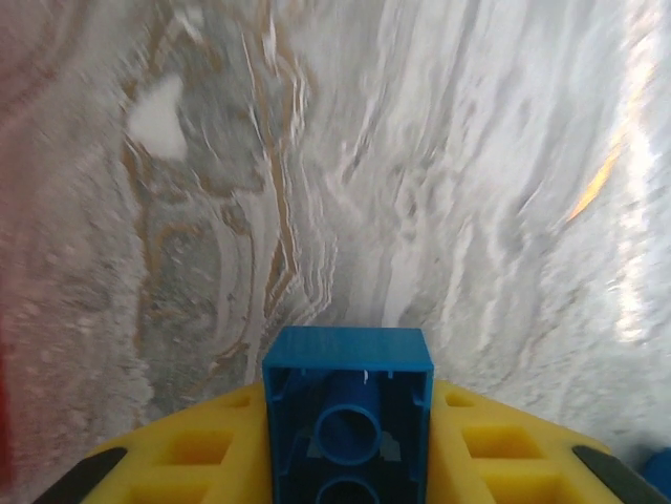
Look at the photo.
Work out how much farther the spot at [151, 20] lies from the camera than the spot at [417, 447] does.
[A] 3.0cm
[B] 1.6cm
A
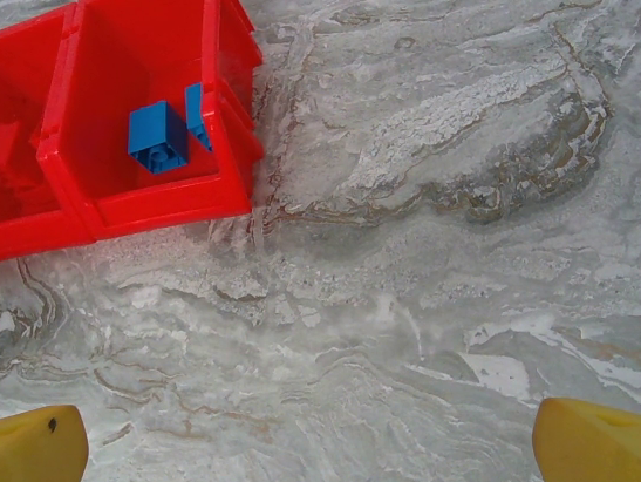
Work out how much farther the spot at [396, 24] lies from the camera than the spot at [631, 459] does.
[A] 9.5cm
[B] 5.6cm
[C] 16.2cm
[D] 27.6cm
D
